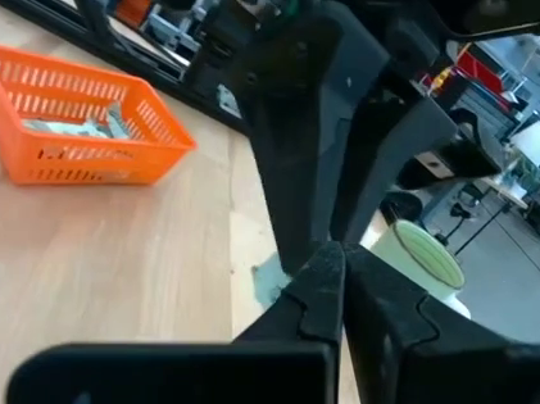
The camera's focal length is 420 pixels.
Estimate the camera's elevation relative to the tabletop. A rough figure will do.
23 cm

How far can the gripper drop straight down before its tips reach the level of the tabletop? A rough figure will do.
18 cm

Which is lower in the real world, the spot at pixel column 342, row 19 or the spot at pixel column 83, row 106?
the spot at pixel column 83, row 106

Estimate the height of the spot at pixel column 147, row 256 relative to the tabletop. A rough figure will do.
0 cm

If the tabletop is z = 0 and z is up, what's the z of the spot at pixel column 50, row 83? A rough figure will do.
3 cm

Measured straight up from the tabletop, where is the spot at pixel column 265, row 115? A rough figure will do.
19 cm

